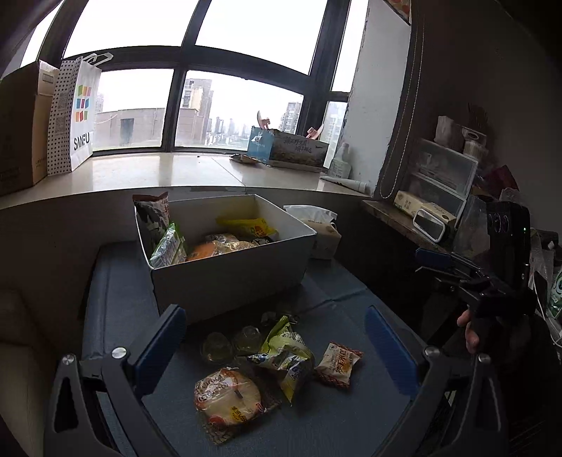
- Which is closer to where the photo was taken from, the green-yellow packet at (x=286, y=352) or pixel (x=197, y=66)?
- The green-yellow packet at (x=286, y=352)
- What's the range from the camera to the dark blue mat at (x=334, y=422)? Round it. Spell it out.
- Twenty centimetres
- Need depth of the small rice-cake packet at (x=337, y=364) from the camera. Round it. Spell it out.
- Twenty-seven centimetres
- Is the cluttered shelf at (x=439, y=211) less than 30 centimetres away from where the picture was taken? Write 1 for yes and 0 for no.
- 0
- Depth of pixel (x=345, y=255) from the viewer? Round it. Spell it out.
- Ninety-one centimetres
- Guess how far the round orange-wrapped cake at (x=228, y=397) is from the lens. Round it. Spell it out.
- Twenty centimetres
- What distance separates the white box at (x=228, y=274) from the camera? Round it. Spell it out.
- Thirty centimetres
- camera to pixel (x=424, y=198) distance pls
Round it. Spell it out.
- Seventy-nine centimetres
